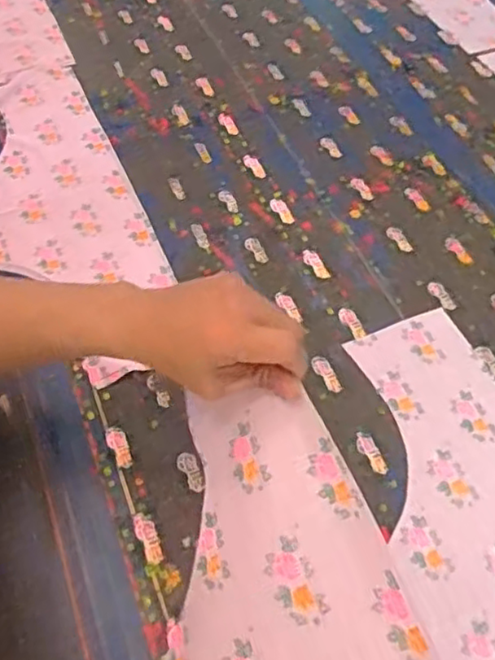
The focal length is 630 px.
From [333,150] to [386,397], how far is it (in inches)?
12.67

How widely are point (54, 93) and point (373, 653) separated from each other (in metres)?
0.688

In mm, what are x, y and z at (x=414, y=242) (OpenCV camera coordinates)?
(177, -99, 708)

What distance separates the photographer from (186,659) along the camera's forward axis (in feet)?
1.389

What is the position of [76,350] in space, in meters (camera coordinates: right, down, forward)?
(-0.120, 0.013, 0.432)

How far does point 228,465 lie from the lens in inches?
17.87

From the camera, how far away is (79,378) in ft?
1.911

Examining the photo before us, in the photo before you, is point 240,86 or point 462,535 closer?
point 462,535

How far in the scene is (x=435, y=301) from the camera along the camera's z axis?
677mm

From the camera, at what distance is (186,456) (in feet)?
1.834

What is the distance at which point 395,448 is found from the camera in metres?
0.594

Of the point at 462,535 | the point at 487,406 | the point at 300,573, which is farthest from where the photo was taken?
the point at 487,406

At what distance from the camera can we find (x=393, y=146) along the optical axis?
0.788 m

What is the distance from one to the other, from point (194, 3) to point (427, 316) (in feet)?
1.995

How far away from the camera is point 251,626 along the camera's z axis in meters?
0.407

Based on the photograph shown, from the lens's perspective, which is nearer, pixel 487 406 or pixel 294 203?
pixel 487 406

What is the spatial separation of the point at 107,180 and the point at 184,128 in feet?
0.424

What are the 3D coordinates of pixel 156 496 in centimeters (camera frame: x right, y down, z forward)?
(-7.8, 13.3, 54.2)

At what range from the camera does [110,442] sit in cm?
55.9

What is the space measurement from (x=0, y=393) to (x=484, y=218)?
54.9 cm

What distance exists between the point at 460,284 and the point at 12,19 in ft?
2.314

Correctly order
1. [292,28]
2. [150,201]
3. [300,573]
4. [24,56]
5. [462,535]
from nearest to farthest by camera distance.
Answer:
[300,573] < [462,535] < [150,201] < [24,56] < [292,28]

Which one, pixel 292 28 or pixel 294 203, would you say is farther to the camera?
pixel 292 28
